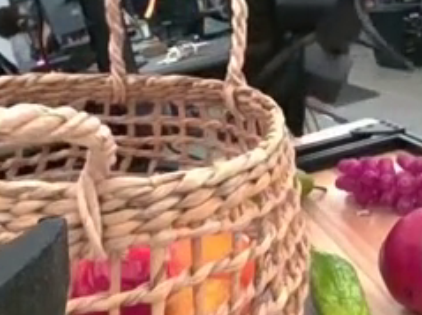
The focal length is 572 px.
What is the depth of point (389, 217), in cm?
59.8
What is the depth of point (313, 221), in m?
0.633
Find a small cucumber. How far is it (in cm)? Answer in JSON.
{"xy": [343, 307], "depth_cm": 40.2}
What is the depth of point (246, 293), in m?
0.279
